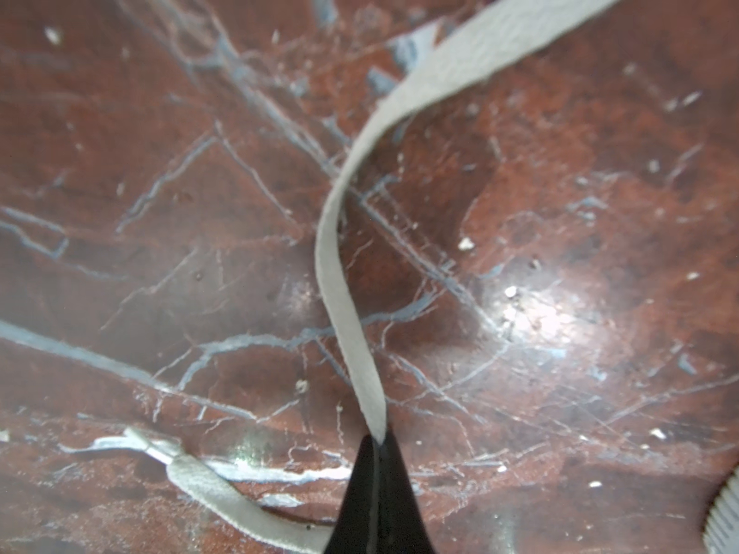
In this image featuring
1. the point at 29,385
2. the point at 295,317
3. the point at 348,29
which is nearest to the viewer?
the point at 348,29

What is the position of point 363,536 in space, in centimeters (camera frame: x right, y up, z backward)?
(-0.1, -4.6, -6.0)

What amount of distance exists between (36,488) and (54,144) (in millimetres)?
140

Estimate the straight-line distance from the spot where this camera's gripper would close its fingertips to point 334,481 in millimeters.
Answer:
27

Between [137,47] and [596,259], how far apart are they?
3.77 inches

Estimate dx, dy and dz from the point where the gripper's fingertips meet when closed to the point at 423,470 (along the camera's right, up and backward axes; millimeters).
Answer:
(15, -9, -8)

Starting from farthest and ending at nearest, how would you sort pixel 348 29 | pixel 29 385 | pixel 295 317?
pixel 29 385 → pixel 295 317 → pixel 348 29

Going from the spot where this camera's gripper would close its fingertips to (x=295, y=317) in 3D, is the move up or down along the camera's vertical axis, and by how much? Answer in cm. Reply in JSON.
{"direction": "up", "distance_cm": 4.1}

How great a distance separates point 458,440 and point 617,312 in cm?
5.5

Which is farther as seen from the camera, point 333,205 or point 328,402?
point 328,402

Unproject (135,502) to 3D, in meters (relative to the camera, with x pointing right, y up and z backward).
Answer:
(-0.093, -0.084, -0.127)

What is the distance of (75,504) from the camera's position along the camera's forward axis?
0.133 metres

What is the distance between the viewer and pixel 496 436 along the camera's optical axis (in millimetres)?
92

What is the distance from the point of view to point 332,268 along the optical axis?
0.072 m

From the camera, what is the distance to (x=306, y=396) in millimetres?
91

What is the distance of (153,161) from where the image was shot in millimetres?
64

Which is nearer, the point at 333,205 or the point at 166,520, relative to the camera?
the point at 333,205

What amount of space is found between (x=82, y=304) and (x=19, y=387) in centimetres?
4.7

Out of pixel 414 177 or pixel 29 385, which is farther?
pixel 29 385

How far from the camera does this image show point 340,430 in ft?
0.317

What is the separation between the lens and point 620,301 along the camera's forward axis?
0.068 meters

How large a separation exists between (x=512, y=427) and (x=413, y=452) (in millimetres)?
31

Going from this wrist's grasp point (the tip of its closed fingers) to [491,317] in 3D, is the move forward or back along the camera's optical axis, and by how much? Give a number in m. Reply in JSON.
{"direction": "back", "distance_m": 0.021}

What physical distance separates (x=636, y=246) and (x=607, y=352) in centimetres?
2.7

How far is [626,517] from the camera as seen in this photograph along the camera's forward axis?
0.104 m

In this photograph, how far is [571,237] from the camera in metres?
0.063

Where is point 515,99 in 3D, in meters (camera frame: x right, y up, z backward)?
(0.026, 0.029, -0.053)
